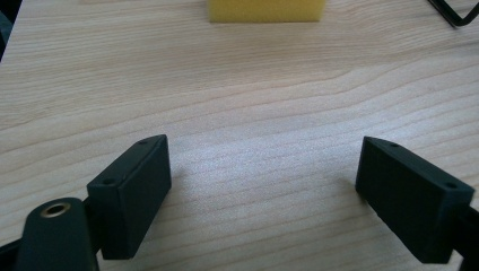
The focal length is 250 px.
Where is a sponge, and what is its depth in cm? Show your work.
Location: (266, 10)
Endpoints: (208, 11), (322, 11)
Size in pixels = 322 - 208 = 114 px
True size: about 6.9 cm
Depth = focal length * true size / size in pixels = 250 * 6.9 / 114 = 15.1 cm
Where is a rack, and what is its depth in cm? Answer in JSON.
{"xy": [455, 14], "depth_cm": 14.9}
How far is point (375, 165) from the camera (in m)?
0.081
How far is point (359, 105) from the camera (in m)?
0.124
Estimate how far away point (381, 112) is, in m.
0.122
